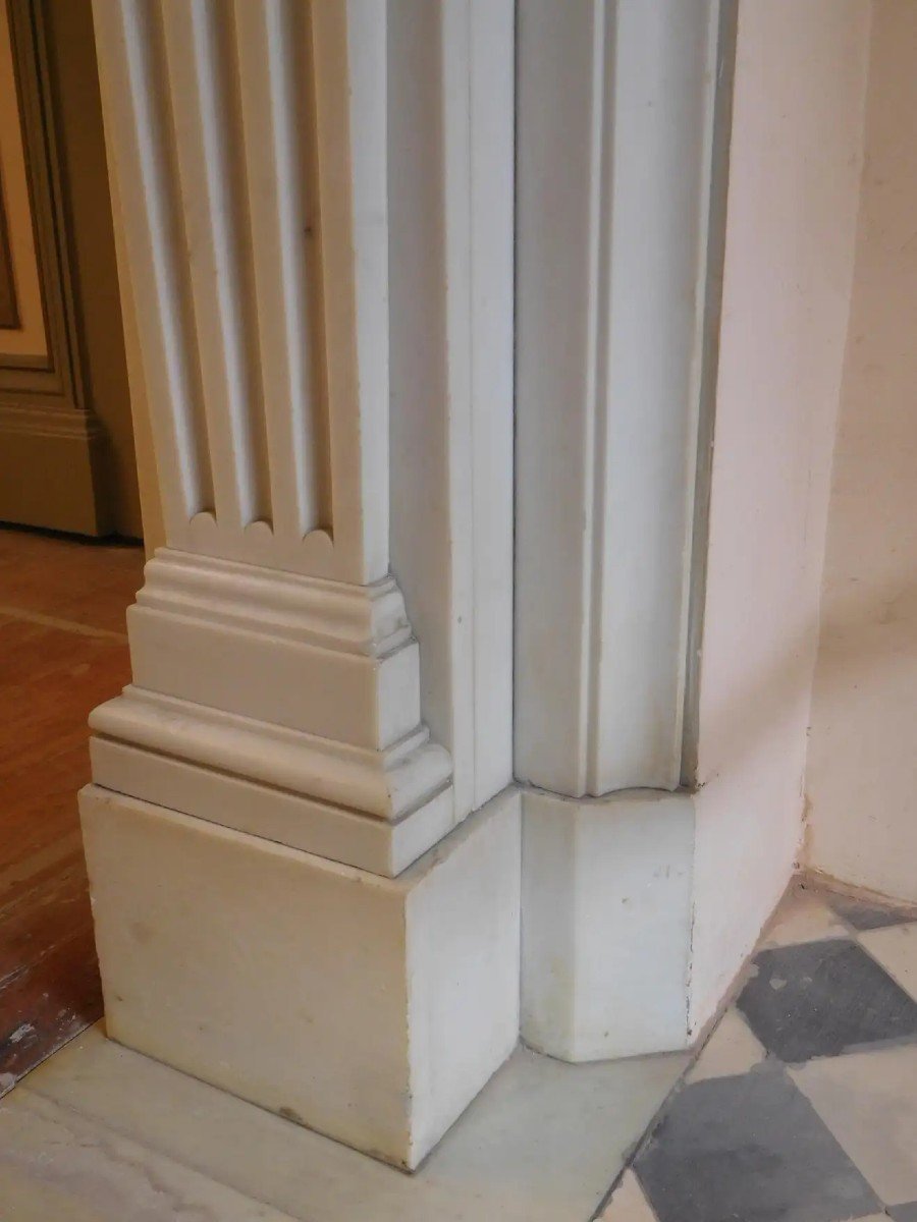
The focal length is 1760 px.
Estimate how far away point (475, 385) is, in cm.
128.2
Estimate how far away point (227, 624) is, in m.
1.331
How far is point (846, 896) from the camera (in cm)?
165.5
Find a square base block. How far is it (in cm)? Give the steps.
Location: (312, 969)
Endpoints: (96, 906), (518, 1024)
Size in pixels = √((518 - 96)² + (1024 - 906)²) = 438 px
True size ≈ 34.0 cm
Depth = focal length · true size / size in pixels = 1760 · 34.0 / 438 = 136.6 cm
